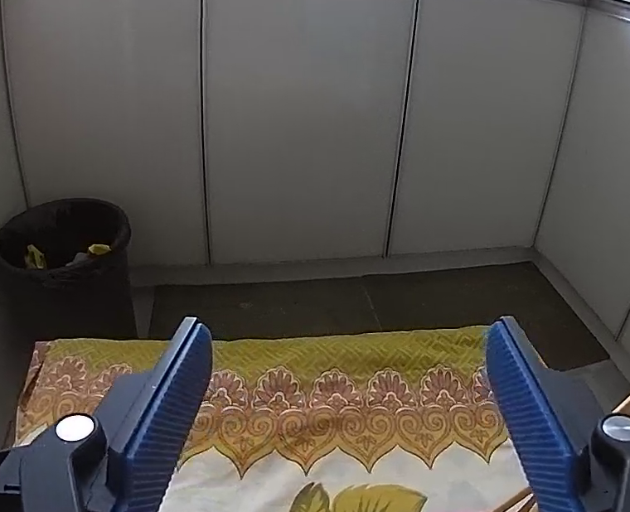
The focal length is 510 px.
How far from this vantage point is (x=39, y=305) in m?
0.745

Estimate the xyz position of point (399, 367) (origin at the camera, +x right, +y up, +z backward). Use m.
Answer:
(0.096, -0.130, -0.577)

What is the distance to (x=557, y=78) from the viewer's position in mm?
993

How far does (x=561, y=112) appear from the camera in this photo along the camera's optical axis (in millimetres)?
1042

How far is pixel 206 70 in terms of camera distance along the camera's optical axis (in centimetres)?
88.2

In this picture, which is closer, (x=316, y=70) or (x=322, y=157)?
(x=316, y=70)

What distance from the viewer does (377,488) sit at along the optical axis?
449 mm

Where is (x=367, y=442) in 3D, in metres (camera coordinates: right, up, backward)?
(0.050, -0.190, -0.493)

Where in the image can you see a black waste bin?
(66, 259)

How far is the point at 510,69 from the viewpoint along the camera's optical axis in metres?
0.969

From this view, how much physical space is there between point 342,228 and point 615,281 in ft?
1.991

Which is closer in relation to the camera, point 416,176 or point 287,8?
point 287,8

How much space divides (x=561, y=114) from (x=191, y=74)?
813 mm

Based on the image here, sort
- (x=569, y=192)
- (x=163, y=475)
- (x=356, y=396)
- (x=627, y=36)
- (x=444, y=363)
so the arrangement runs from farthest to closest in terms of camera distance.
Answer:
1. (x=569, y=192)
2. (x=627, y=36)
3. (x=444, y=363)
4. (x=356, y=396)
5. (x=163, y=475)

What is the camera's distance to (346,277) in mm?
1250

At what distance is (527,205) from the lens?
1.183m

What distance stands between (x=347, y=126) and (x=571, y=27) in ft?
1.793

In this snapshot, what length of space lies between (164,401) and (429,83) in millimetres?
978
